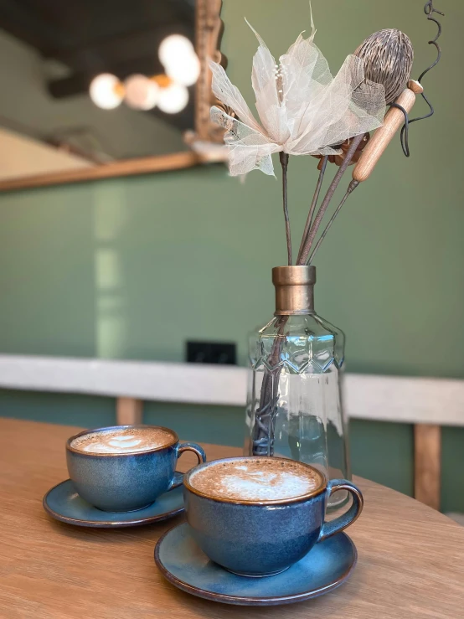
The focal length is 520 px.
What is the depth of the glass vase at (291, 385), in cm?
60.5
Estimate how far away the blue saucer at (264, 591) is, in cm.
41.8
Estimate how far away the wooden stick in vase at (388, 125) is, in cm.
57.7
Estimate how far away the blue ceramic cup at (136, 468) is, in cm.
51.6
